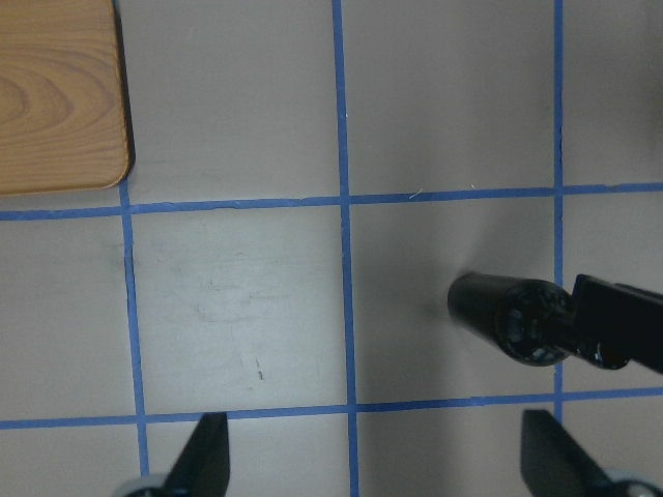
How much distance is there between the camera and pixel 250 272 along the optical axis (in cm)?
53.7

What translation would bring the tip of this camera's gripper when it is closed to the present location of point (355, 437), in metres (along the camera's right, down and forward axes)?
(0.011, 0.161, 0.394)

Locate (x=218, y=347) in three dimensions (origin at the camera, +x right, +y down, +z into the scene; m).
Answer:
(-0.133, 0.113, 0.542)

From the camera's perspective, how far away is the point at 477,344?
551 mm

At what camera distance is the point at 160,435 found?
548 millimetres

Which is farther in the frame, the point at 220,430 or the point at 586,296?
the point at 586,296

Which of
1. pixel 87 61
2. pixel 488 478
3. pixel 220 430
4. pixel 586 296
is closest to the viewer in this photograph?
pixel 220 430

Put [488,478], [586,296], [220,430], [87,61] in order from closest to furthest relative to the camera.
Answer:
1. [220,430]
2. [586,296]
3. [87,61]
4. [488,478]

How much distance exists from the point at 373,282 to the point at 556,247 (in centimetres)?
21.2

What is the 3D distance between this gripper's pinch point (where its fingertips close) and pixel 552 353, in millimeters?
261

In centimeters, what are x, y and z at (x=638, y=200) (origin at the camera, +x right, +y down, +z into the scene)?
(34.4, -5.4, 54.3)

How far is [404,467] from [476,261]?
0.835 ft

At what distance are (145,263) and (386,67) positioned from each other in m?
0.343

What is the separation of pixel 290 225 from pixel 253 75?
0.168 m

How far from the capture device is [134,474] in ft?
1.806

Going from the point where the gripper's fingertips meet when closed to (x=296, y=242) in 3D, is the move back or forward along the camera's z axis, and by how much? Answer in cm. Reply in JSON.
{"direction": "forward", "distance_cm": 37.5}

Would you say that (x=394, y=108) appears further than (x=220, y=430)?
Yes

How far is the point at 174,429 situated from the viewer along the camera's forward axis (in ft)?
1.797

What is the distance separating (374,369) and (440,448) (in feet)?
0.406

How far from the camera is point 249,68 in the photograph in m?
0.519

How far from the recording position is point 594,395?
0.559 metres

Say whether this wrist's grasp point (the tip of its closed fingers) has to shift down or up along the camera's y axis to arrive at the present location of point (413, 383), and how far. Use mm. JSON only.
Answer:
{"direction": "down", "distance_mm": 98}

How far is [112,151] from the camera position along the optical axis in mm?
517

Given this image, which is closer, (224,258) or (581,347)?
(581,347)

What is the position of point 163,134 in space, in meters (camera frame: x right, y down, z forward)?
(-0.188, -0.124, 0.522)

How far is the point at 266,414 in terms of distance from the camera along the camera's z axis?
55.0cm

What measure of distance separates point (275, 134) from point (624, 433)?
53.5 centimetres
